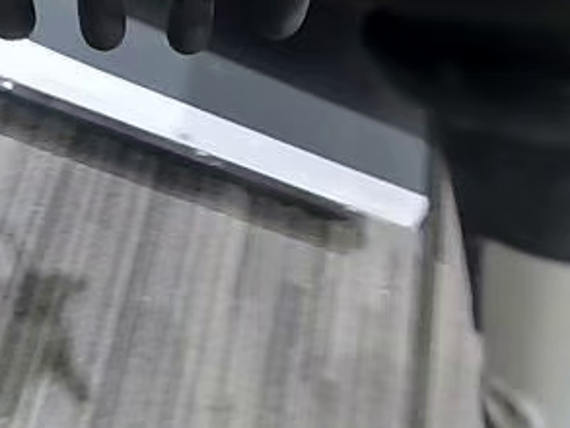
Under 100 cm from the camera, the surface at column 230, row 267? -> yes
Report the depth value at the surface at column 353, row 337. I need it in centimeters. -> 73.7
Estimate how far from the lens the surface at column 395, row 356 is. I need it in centimeters. -> 75.8
Camera-to-surface at column 504, row 374 range, in centimeters? -> 9.1
I want to know how far the surface at column 230, row 267 is from the surface at column 504, row 374. I need it in centimeters. -> 60.3
What is the distance between the camera and the surface at column 76, row 129, in centimeters? -> 63.6
Find the real distance, not the image one, between the surface at column 228, row 238 and the surface at column 76, row 129. I need it in centimeters. -> 21.0
